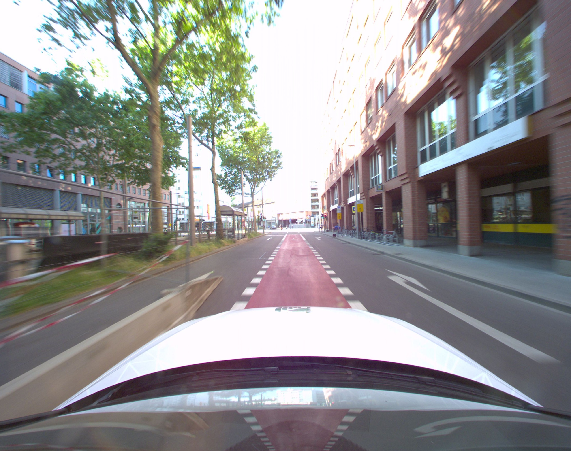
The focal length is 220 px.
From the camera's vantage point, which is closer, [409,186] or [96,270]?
[96,270]

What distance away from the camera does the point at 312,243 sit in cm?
1773

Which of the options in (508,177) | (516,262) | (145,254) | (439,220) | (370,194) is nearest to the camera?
(516,262)

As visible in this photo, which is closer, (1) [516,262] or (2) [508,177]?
(1) [516,262]

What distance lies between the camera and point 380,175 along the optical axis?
56.8 ft

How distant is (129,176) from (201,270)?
24.5 metres

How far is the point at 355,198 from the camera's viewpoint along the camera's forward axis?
75.4 ft

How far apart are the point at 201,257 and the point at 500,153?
12333mm

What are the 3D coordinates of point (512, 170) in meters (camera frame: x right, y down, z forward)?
(10.71, -2.56, 9.96)

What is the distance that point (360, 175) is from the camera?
20052mm

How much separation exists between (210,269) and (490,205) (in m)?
15.2

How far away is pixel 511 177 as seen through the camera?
10424 mm

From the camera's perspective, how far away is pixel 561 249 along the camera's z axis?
526 centimetres

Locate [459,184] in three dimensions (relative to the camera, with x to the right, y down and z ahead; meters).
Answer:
(7.17, -1.64, 8.74)

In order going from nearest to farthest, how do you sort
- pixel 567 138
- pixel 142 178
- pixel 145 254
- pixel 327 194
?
pixel 567 138, pixel 145 254, pixel 142 178, pixel 327 194

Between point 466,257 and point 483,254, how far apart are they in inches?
37.4

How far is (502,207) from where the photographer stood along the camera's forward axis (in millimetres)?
12084

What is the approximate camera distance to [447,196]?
489 inches

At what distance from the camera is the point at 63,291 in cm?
463

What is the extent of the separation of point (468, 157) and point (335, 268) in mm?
6613

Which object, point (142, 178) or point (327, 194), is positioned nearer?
point (142, 178)

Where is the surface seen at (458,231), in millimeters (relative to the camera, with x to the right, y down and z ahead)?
(7176, 251, 8804)

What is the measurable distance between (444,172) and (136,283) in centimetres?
1263
